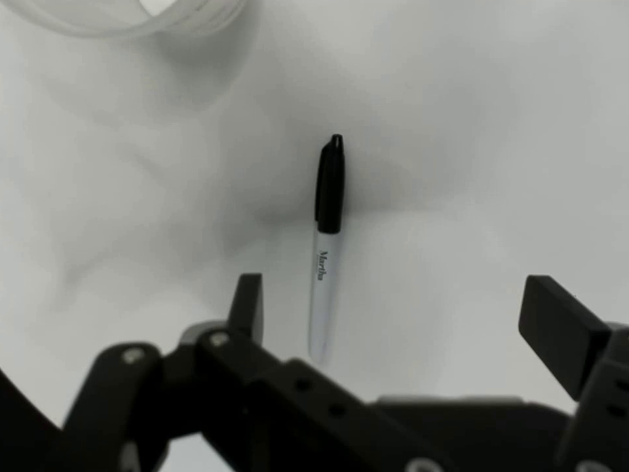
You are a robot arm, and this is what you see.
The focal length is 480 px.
Input: Point (524, 173) is how far from the camera? Round it. Tell me briefly.
Output: Its depth is about 27 cm.
Input: From where this photo was taken, how far away is point (369, 92)? Round it. Tell me briefly.
Output: Maybe 26 cm.
Input: At what distance from the camera does point (80, 285) appear? Round it. Tell me briefly.
Output: It's 30 cm away.
Input: Give me the range from the camera to point (596, 93). Round it. Tell me briefly.
Output: Around 25 cm.
Input: I'm trying to figure out how much farther back point (194, 252) is than point (387, 414). Any idea? Round it. Tell me briefly.
Output: About 20 cm further away.
Input: camera to point (628, 248) distance pls
Round it. Tell me briefly.
Output: Close to 28 cm.
